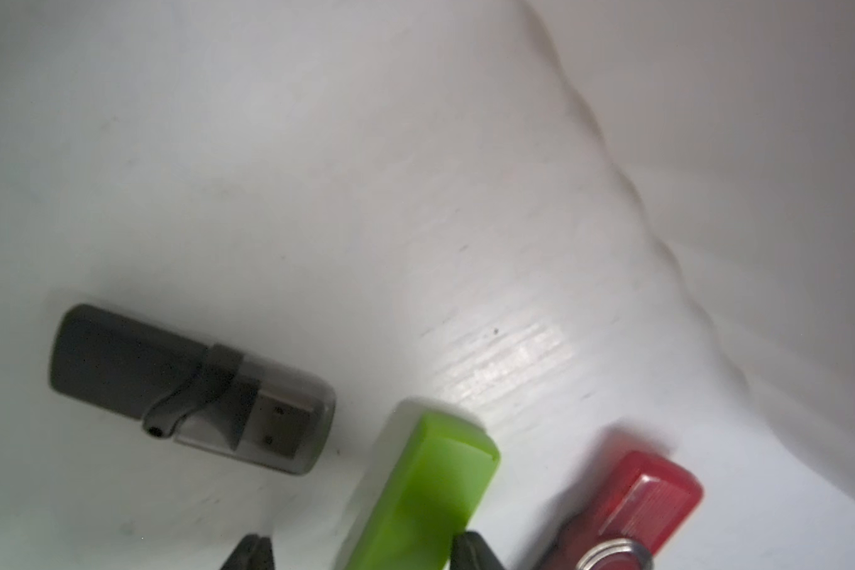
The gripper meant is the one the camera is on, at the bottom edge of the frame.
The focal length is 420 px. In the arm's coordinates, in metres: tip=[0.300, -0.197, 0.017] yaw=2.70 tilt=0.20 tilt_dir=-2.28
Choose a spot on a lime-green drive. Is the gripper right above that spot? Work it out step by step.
Lime-green drive: at (414, 530)
Where the gripper would land: (368, 548)
Offset right in the image: about 0.010 m
Offset up in the image: about 0.005 m
Image right, in the arm's axes = (cos(yaw), sin(yaw)) = (cos(2.70), sin(2.70)) = (-0.904, 0.427)
Image up, in the arm's axes = (-sin(yaw), cos(yaw)) = (-0.427, -0.904)
Move = offset right * image right + offset up * image up = 0.010 * (-0.904, 0.427) + 0.005 * (-0.427, -0.904) = (-0.011, 0.000) m
New position = tip + move = (0.300, -0.197) + (-0.011, 0.000) = (0.289, -0.197) m
Length of the move = sqrt((-0.011)^2 + 0.000^2) = 0.011 m
Lined up (within 0.02 m)? 0.011 < 0.02, so yes
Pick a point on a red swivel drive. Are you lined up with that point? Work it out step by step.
Red swivel drive: at (631, 515)
Where the gripper would land: (368, 548)
Offset right in the image: about 0.060 m
Offset up in the image: about 0.007 m
Image right, in the arm's axes = (cos(yaw), sin(yaw)) = (cos(2.70), sin(2.70)) = (-0.904, 0.427)
Image up, in the arm's axes = (-sin(yaw), cos(yaw)) = (-0.427, -0.904)
Move = offset right * image right + offset up * image up = 0.060 * (-0.904, 0.427) + 0.007 * (-0.427, -0.904) = (-0.057, 0.019) m
New position = tip + move = (0.300, -0.197) + (-0.057, 0.019) = (0.243, -0.178) m
Length of the move = sqrt((-0.057)^2 + 0.019^2) = 0.060 m
Lined up (within 0.02 m)? 0.060 >= 0.02, so no
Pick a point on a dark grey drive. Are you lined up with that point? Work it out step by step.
Dark grey drive: at (188, 389)
Where the gripper would land: (368, 548)
Offset right in the image: about -0.035 m
Offset up in the image: about 0.040 m
Image right, in the arm's axes = (cos(yaw), sin(yaw)) = (cos(2.70), sin(2.70)) = (-0.904, 0.427)
Image up, in the arm's axes = (-sin(yaw), cos(yaw)) = (-0.427, -0.904)
Move = offset right * image right + offset up * image up = -0.035 * (-0.904, 0.427) + 0.040 * (-0.427, -0.904) = (0.015, -0.051) m
New position = tip + move = (0.300, -0.197) + (0.015, -0.051) = (0.315, -0.248) m
Length of the move = sqrt(0.015^2 + (-0.051)^2) = 0.053 m
Lined up (within 0.02 m)? 0.053 >= 0.02, so no
